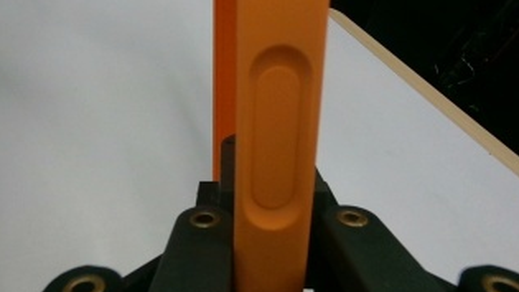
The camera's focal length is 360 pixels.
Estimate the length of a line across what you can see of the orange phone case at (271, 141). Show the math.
Actual size ~ 1.3 cm
Endpoints: (237, 141), (314, 142)
Size in the image = sqrt((314 - 237)**2 + (142 - 141)**2) = 77 px
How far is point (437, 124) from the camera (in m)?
0.409
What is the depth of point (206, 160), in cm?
26.6
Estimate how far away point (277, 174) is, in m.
0.061
